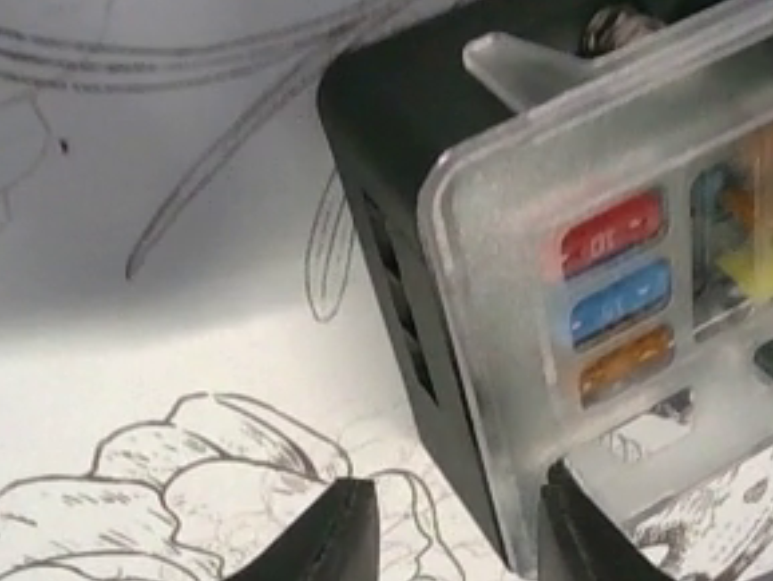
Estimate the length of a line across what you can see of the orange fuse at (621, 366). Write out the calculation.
Physical size ≈ 1.7 cm
Endpoints: (578, 388), (672, 341)
Size in pixels = √((672 − 578)² + (388 − 341)²) = 105 px
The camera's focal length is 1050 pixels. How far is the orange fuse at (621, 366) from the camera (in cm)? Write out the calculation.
Depth = focal length × physical size ÷ size in pixels = 1050 × 1.7 ÷ 105 = 17.0 cm
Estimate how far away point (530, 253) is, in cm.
13.4
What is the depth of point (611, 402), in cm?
16.0
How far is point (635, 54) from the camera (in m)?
0.128
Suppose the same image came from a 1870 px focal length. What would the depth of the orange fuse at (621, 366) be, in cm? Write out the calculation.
Depth = focal length × physical size ÷ size in pixels = 1870 × 1.7 ÷ 105 = 30.3 cm
